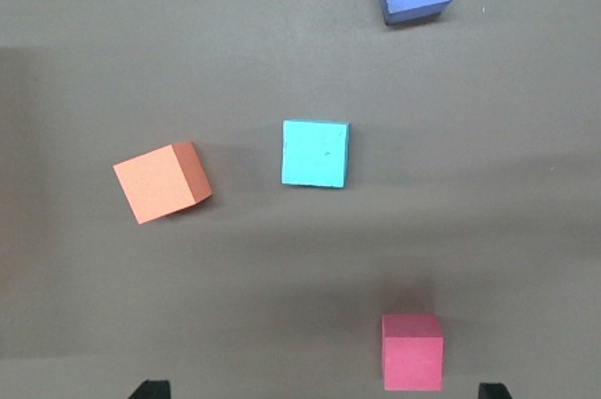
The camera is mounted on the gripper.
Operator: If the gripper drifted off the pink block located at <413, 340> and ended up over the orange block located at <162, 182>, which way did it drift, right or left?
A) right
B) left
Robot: B
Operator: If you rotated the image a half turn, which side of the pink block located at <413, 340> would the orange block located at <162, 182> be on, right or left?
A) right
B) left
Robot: A
